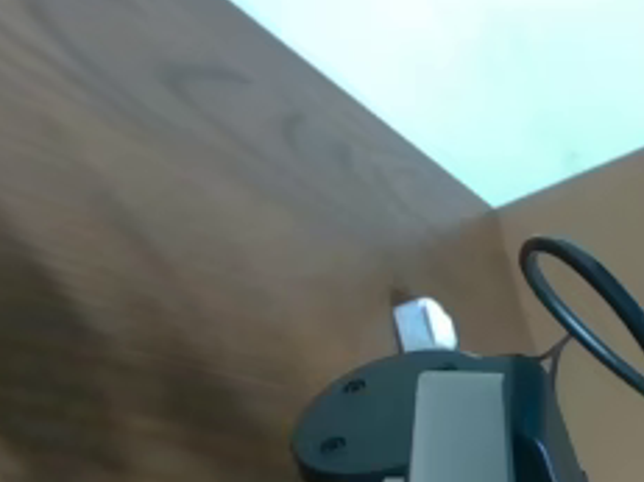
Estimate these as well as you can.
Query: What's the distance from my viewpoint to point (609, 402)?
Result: 40.0 in
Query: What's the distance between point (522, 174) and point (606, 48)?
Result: 10.2 in
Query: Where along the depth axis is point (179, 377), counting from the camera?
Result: 18.2 in
